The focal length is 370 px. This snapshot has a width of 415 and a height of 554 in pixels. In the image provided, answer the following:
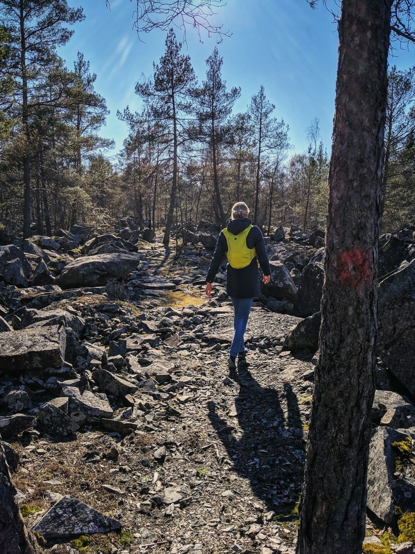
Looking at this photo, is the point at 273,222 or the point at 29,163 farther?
the point at 273,222

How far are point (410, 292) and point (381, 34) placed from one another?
11.6 feet

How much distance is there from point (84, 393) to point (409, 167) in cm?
2297

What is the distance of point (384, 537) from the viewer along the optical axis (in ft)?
8.28

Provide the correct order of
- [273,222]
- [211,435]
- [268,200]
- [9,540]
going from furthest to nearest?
1. [273,222]
2. [268,200]
3. [211,435]
4. [9,540]

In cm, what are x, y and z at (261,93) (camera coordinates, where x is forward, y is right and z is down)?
(2605, 386, -1302)

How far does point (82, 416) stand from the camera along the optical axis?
4.16 metres

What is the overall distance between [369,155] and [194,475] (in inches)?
122

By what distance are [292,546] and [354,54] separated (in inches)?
123

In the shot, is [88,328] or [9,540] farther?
[88,328]

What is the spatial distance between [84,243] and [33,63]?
900cm

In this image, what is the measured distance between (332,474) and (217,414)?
8.43 ft

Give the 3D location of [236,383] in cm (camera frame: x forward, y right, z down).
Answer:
(536, 42, 156)

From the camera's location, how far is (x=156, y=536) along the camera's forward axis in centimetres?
271

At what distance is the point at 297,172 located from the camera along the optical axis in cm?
4831

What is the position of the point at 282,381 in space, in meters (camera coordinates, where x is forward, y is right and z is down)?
(5.24, 1.08, 1.50)

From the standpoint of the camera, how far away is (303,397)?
15.4ft

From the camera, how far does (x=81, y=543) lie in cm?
247

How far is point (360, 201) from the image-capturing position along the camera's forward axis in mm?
1905

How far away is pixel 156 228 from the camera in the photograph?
4245cm

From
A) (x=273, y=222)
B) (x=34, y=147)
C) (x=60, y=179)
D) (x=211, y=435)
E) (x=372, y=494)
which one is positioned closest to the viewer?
(x=372, y=494)

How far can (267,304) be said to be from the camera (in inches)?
384
